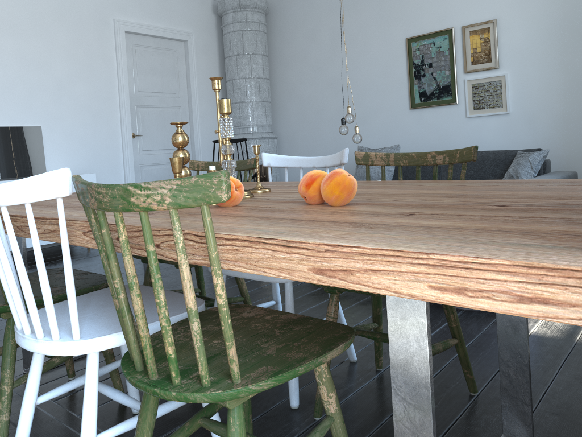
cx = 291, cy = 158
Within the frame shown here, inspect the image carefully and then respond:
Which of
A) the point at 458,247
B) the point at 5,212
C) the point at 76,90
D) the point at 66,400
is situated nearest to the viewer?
the point at 458,247

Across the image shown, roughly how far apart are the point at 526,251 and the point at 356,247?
21cm

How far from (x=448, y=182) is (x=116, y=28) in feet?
16.9

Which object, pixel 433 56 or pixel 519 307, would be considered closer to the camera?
pixel 519 307

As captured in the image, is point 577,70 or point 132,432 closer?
point 132,432

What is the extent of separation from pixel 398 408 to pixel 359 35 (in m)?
5.59

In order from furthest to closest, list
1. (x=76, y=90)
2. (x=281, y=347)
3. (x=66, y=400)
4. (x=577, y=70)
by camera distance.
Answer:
(x=76, y=90)
(x=577, y=70)
(x=66, y=400)
(x=281, y=347)

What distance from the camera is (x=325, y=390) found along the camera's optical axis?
1.11 metres

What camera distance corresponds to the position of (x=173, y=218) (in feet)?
2.68

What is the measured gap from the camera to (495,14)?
5.09 metres

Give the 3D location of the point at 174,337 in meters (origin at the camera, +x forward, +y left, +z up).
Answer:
(1.14, 0.26, -0.40)

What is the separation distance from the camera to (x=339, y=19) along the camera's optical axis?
6.30 m

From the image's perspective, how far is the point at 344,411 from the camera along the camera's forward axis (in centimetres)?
161

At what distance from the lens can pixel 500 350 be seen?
1.40m

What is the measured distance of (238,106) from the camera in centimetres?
668

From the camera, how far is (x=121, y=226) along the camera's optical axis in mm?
885

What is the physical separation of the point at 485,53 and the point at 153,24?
3.90 m

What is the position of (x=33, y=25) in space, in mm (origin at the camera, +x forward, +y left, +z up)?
(5098, 2625, 1352)

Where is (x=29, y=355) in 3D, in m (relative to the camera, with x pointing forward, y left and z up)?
(2.03, 1.06, -0.80)

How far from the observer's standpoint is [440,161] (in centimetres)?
173

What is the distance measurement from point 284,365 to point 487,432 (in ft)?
2.83

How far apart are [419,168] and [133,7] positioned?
515cm

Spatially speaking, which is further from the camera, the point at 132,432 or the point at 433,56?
the point at 433,56
